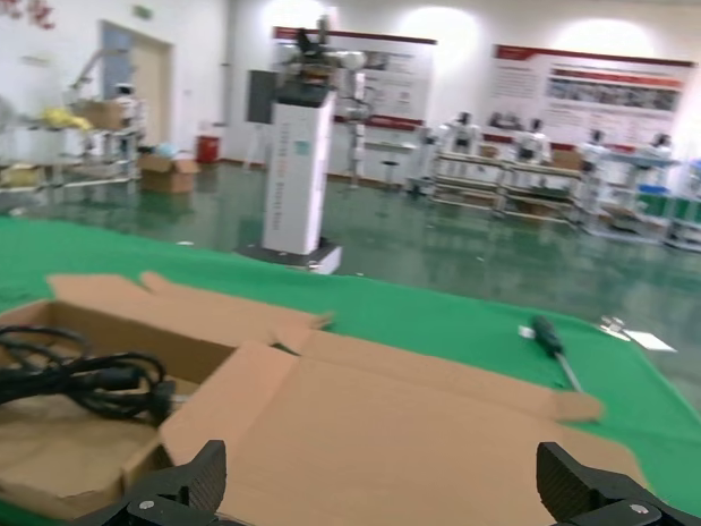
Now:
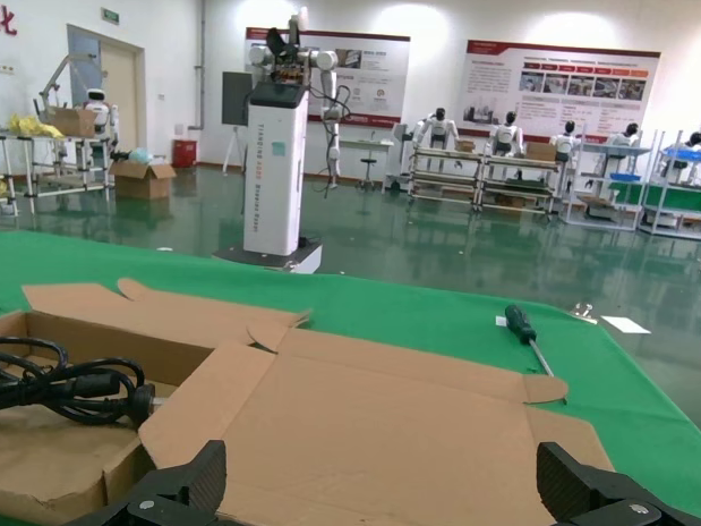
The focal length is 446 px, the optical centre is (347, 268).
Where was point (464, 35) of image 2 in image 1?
[492, 40]
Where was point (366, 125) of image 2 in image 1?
[389, 127]
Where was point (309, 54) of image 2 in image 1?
[336, 55]
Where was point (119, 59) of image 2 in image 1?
[148, 55]
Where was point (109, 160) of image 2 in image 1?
[135, 153]
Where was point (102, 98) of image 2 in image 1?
[131, 92]
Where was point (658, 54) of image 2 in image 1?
[692, 64]
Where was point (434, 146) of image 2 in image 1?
[457, 151]
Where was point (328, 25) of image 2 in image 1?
[356, 26]
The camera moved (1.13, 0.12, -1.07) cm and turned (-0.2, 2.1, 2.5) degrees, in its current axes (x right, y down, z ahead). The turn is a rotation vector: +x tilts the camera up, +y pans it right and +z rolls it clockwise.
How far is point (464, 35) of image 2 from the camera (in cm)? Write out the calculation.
Same point in image 1: (492, 40)
Lens distortion: small
Corrected for the turn = (492, 40) rotated by (0.2, -2.1, -2.5) degrees = (464, 35)
Shift in x = 464 - 464 = 0 px, too small to triangulate
Depth by eye ≈ 584.8 cm
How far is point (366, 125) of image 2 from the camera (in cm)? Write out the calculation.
Same point in image 1: (389, 127)
Lens distortion: small
Corrected for the turn = (389, 127) rotated by (0.2, -2.1, -2.5) degrees = (366, 124)
Shift in y = 124 - 125 = -1 px, too small to triangulate
Depth by eye ≈ 632.7 cm
